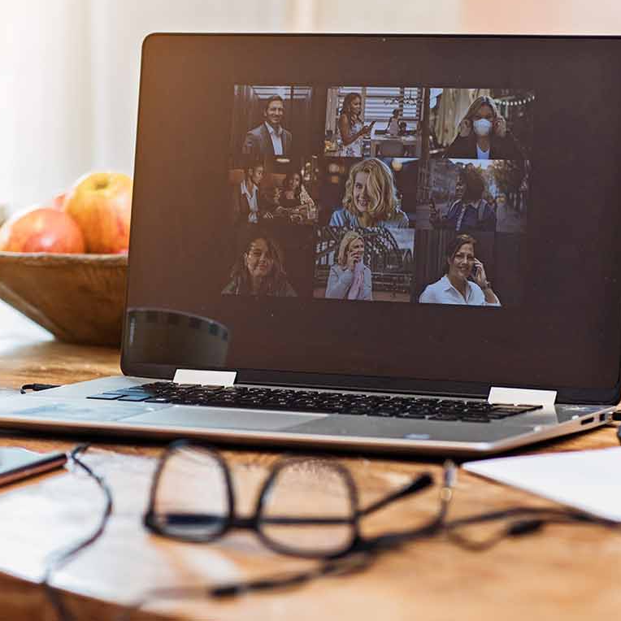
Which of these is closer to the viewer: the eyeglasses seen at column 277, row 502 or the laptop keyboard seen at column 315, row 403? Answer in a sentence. Comparing the eyeglasses seen at column 277, row 502 with the laptop keyboard seen at column 315, row 403, the nearer to the camera is the eyeglasses.
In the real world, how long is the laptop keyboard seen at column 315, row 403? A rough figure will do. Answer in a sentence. At full length, the laptop keyboard seen at column 315, row 403 measures close to 0.3 meters.
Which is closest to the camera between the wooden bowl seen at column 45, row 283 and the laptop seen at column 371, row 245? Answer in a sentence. In the comparison between the wooden bowl seen at column 45, row 283 and the laptop seen at column 371, row 245, the closer to the camera is the laptop.
